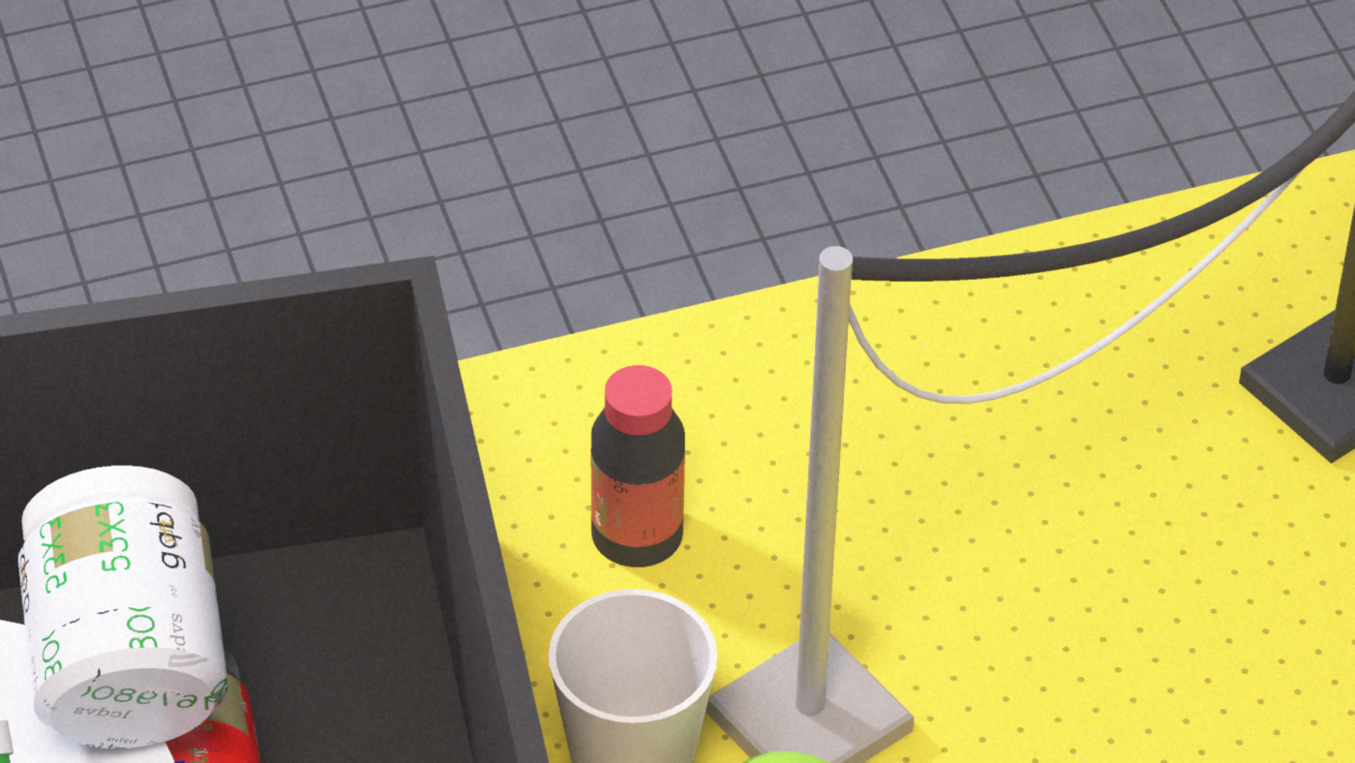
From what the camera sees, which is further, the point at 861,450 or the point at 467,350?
the point at 467,350

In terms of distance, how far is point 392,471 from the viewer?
77.77 inches

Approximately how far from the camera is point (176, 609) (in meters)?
1.76

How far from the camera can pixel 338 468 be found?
6.451 feet

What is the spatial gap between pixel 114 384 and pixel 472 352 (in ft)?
4.18

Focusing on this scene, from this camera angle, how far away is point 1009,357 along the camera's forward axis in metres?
2.09

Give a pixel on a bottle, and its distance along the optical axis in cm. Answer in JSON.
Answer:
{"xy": [637, 470], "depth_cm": 194.7}

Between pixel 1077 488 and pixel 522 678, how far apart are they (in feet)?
1.27

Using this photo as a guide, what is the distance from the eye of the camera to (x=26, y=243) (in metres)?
3.23

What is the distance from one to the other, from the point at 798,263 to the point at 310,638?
1.30 meters

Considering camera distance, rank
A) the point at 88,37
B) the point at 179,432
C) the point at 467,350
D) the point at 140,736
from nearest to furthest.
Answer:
1. the point at 140,736
2. the point at 179,432
3. the point at 467,350
4. the point at 88,37

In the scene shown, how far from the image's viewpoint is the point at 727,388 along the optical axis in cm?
207.1

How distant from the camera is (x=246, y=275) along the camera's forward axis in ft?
10.55

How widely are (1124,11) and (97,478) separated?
1.76 meters

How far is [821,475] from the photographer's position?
1803 mm

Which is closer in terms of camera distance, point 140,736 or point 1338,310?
point 140,736

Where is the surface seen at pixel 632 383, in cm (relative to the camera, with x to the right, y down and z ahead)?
(-2.0, 0.1, 194.1)

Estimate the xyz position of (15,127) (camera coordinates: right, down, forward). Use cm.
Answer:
(-49.9, -19.1, 331.2)
